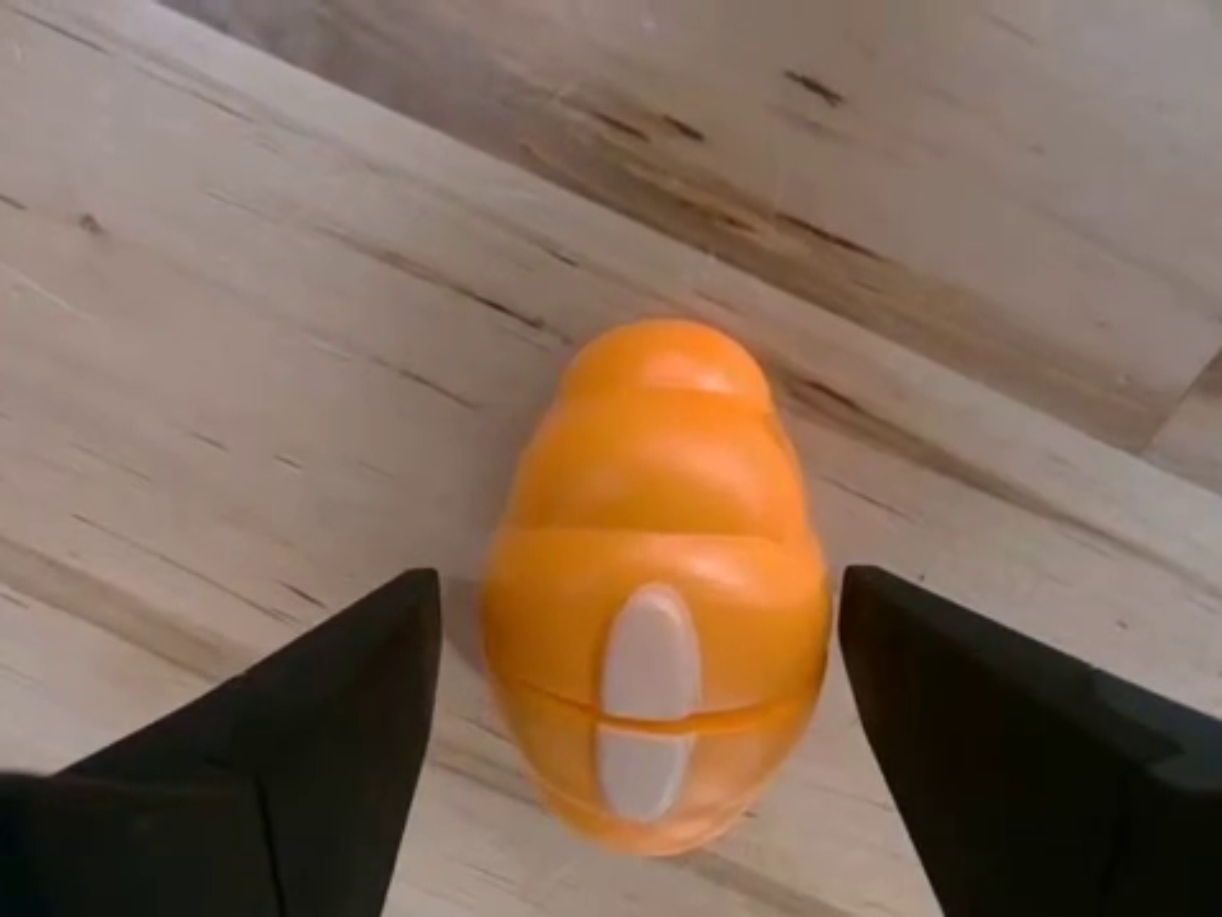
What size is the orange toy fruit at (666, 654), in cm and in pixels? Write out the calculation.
Actual size ≈ 6.3 cm
Opposite edges: (587, 346), (713, 837)
Apparent size = sqrt((713 - 587)^2 + (837 - 346)^2) = 507 px
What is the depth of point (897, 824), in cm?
13.1
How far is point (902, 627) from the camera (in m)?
0.09
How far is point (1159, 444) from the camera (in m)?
0.10
